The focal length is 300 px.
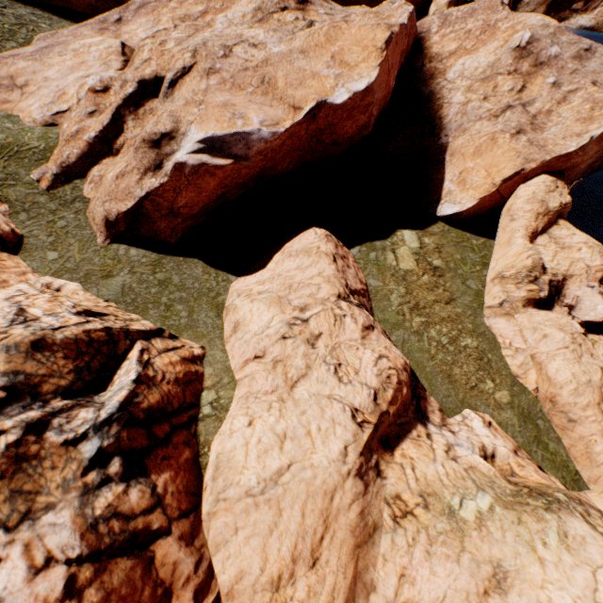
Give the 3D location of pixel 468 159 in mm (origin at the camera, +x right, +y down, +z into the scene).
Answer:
(15081, -12787, 27188)

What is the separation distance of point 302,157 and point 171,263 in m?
14.9

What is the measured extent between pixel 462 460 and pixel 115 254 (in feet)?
77.7

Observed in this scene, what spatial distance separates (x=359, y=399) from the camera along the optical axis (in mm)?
14039

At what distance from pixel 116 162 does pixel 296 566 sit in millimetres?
27747

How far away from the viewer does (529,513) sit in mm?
11664

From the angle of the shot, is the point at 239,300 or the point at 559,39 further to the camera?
the point at 559,39

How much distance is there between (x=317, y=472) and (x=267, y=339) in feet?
21.8

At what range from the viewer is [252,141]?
20.6 meters

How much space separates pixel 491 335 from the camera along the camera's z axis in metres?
21.1

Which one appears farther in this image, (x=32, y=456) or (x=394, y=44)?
(x=394, y=44)

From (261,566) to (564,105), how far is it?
40792mm

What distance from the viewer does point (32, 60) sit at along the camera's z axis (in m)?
29.2

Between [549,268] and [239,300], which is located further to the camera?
[549,268]

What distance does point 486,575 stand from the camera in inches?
427

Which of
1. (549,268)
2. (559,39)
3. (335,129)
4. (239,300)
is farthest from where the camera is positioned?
(559,39)

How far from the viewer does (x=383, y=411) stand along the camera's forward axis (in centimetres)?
1403

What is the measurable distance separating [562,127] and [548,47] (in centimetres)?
988

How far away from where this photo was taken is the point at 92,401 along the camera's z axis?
11.9 metres

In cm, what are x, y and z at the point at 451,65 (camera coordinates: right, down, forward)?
(1709, -2684, 3428)

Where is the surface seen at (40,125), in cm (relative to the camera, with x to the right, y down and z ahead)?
(-2174, -1466, 2516)

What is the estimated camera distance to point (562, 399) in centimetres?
1731

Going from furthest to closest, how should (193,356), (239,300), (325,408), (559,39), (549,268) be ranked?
(559,39) > (549,268) > (239,300) > (193,356) > (325,408)
